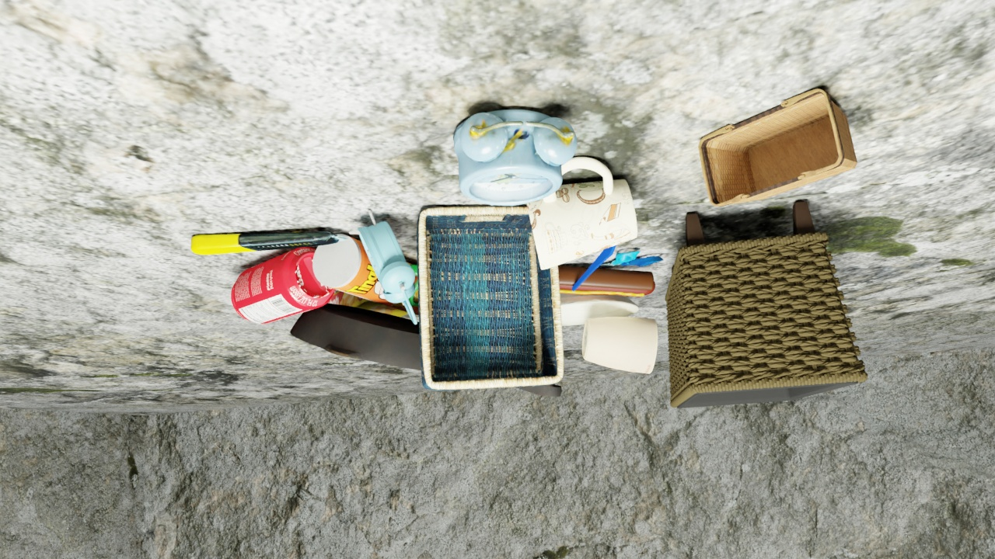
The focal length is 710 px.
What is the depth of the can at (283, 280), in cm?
87.9
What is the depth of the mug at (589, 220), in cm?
68.0
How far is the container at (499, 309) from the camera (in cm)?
75.8
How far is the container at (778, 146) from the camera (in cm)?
58.4
